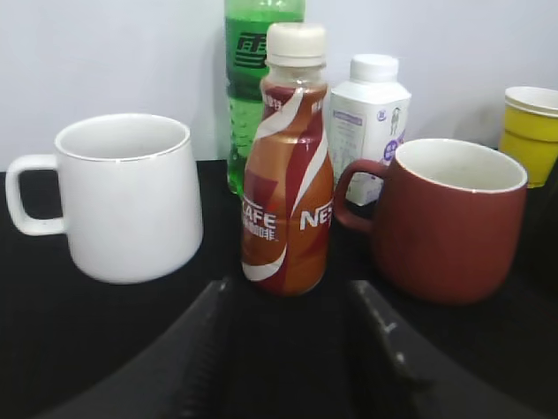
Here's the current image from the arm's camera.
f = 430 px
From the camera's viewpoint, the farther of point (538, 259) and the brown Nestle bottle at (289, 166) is point (538, 259).
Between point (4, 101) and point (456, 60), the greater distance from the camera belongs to point (456, 60).
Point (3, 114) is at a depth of 39.2 centimetres.
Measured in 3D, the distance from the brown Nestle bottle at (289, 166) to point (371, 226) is 9.5 centimetres.
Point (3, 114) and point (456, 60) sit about 44.8 centimetres from each other.
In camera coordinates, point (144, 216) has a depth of 26.4 centimetres.
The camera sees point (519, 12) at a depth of 45.0 centimetres.
